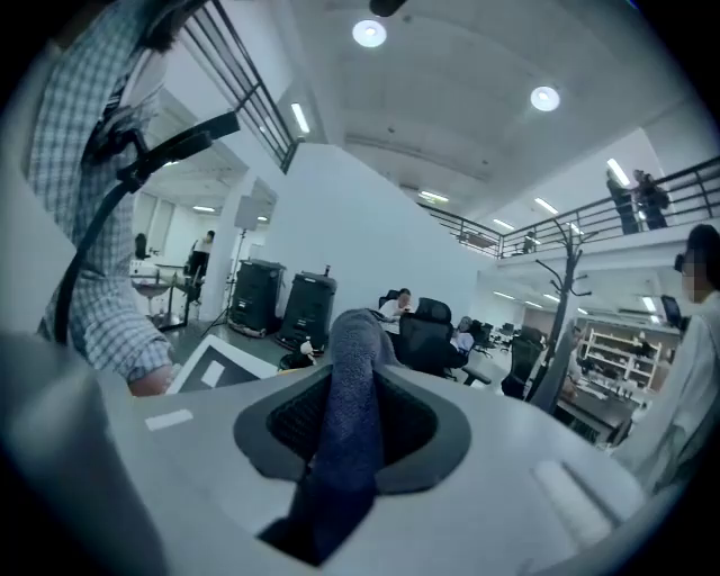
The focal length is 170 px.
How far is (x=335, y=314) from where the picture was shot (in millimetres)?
2580

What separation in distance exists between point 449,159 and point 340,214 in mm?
4021

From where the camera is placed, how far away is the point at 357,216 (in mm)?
2598

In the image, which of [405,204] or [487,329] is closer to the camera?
[405,204]

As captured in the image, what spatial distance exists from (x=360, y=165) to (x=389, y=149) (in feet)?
9.257

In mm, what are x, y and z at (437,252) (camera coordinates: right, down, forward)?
(1276, -511, 2652)

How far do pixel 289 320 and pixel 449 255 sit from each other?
2637mm

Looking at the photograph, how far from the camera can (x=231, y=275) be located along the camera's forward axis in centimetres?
209.6

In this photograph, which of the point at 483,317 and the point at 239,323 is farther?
the point at 483,317

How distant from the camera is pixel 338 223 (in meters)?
2.585

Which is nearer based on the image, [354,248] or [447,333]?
[447,333]

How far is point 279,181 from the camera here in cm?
247.6

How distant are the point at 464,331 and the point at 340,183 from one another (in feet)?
9.794

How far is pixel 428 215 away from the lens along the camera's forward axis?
2.650 metres

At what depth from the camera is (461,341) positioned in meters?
2.044

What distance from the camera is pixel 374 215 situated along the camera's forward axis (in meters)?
2.611

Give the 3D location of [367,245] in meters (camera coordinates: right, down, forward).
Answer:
(0.113, -0.586, 2.606)
